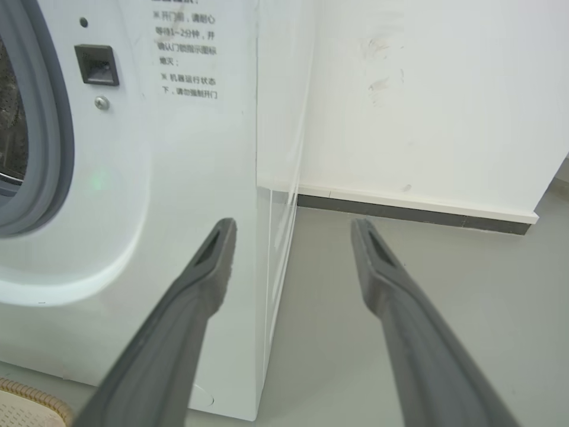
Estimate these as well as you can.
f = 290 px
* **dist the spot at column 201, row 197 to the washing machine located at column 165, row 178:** 0.025 m
